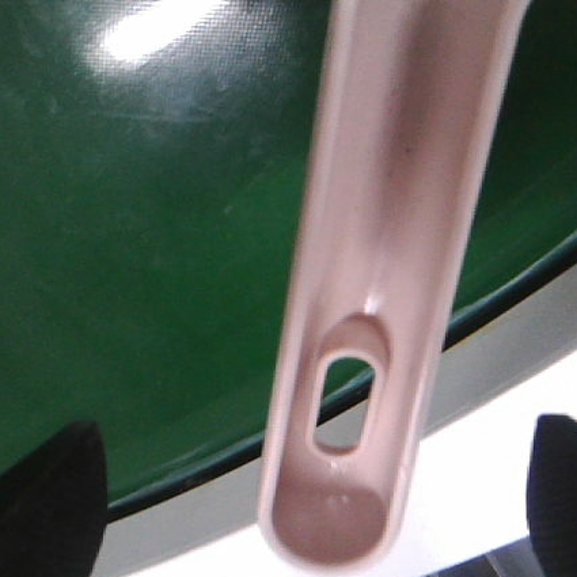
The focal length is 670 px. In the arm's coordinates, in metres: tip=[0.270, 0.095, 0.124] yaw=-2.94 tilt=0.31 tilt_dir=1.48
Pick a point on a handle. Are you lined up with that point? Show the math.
Handle: at (414, 68)
Going straight down, the gripper lands at: (326, 382)
Error right in the image ≈ 0.013 m
Error up in the image ≈ 0.058 m
Image right, in the arm's axes = (cos(yaw), sin(yaw)) = (cos(-2.94), sin(-2.94)) = (-0.980, -0.200)
Image up, in the arm's axes = (-sin(yaw), cos(yaw)) = (0.200, -0.980)
Move = error right × image right + error up × image up = 0.013 × (-0.980, -0.200) + 0.058 × (0.200, -0.980) = (-0.001, -0.059) m
Target = tip + move = (0.270, 0.095) + (-0.001, -0.059) = (0.269, 0.036) m
Length of the move = √((-0.001)² + (-0.059)²) = 0.059 m
Lined up (within 0.02 m)? 0.059 ≥ 0.02, so no
